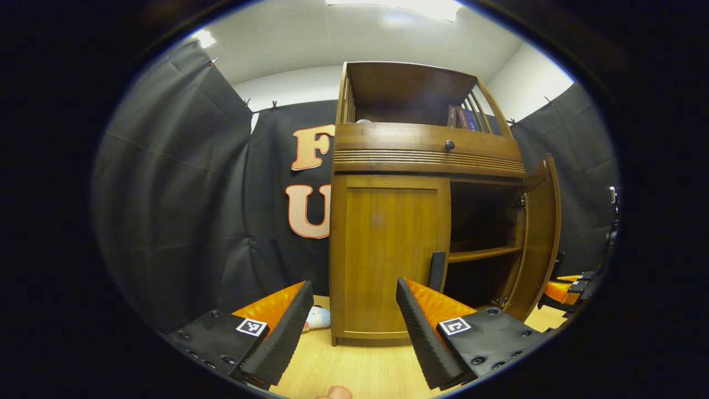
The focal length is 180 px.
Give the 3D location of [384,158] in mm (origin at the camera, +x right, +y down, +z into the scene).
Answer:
(72, -119, 404)

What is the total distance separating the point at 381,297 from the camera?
14.63 inches

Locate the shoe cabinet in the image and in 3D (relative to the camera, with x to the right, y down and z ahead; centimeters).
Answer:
(426, 149), at (18.1, -14.7, 39.6)

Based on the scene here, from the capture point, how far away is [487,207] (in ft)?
1.897

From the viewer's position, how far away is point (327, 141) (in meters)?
0.986

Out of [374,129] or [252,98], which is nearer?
[374,129]

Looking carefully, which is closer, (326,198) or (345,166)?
(345,166)

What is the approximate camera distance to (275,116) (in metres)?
1.070

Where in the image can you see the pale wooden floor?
(354, 368)

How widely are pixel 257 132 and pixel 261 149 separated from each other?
18.3cm

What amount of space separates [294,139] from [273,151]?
0.528ft

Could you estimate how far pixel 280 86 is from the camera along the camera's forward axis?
119.9 cm

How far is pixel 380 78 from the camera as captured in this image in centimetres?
66.2

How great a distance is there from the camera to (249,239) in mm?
875

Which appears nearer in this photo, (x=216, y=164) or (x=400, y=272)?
(x=400, y=272)

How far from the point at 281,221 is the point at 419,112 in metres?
1.102

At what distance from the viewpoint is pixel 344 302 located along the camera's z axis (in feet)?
1.244

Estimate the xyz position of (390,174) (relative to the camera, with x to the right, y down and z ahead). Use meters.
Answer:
(0.086, -0.074, 0.403)

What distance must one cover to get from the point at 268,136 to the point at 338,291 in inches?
45.28
